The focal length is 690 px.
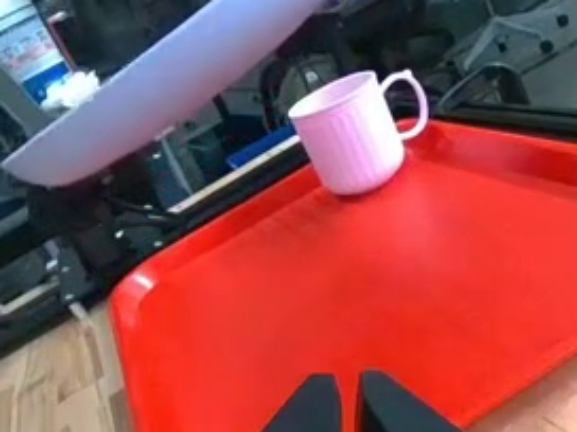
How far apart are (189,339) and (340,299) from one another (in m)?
0.132

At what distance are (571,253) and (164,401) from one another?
284 mm

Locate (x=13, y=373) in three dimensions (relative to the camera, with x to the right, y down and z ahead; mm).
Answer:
(-274, 158, 670)

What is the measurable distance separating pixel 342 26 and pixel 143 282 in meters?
2.399

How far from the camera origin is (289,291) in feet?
1.776

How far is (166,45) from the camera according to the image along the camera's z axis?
0.304 metres

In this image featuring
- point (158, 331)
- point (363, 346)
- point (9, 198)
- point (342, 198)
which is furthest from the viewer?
point (9, 198)

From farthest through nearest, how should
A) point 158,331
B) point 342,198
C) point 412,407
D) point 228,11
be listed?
point 342,198 > point 158,331 > point 228,11 > point 412,407

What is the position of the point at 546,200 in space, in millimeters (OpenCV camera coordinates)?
(180, -10, 487)

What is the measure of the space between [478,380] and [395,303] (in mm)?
111

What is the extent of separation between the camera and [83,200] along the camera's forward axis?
72.4cm

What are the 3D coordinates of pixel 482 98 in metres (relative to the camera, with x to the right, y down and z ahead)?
(0.197, -0.118, 0.717)

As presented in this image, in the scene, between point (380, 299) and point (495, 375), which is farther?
point (380, 299)

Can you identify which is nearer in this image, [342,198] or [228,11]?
[228,11]

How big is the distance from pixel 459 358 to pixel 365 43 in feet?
9.813

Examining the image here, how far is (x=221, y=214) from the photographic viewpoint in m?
0.789

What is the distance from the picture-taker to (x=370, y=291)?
1.590 feet

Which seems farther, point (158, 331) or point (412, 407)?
point (158, 331)

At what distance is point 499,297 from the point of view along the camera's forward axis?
1.339 ft

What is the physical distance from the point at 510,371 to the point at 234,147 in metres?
3.932

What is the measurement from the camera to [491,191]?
54.0cm

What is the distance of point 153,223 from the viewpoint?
2.635 ft

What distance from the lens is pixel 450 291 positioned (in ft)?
1.440
